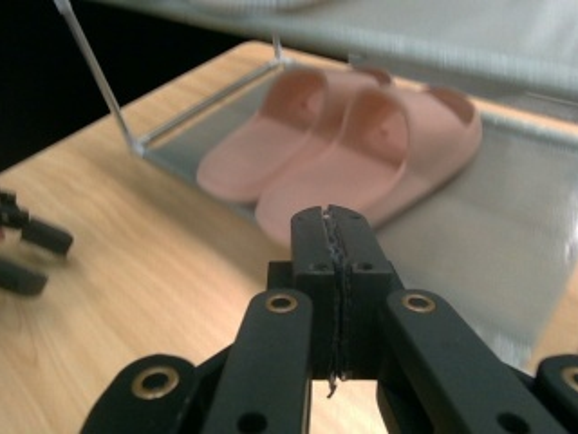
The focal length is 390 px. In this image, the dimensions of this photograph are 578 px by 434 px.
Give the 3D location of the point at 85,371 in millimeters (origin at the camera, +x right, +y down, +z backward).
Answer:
(-149, 113, -287)

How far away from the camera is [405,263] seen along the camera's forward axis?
12.18 inches

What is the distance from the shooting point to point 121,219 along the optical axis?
39.9cm

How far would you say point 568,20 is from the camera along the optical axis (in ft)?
0.513

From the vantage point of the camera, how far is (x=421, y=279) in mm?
297

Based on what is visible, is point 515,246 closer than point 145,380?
No

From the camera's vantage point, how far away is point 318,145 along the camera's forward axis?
0.381m

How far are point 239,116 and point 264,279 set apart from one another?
10.18 inches

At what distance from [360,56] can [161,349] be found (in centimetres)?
24.1

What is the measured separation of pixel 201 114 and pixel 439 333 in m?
0.500

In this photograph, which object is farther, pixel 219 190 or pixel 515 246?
pixel 219 190

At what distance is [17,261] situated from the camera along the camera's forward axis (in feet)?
1.242

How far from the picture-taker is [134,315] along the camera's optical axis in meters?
0.315

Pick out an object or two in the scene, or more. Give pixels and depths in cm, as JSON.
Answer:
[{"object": "pink slippers", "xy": [344, 150], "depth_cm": 37.0}]

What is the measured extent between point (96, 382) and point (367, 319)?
0.272m

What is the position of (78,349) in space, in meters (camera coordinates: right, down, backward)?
(-0.162, 0.102, -0.301)

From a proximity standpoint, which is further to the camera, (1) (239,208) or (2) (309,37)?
(1) (239,208)

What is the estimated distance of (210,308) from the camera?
1.017ft
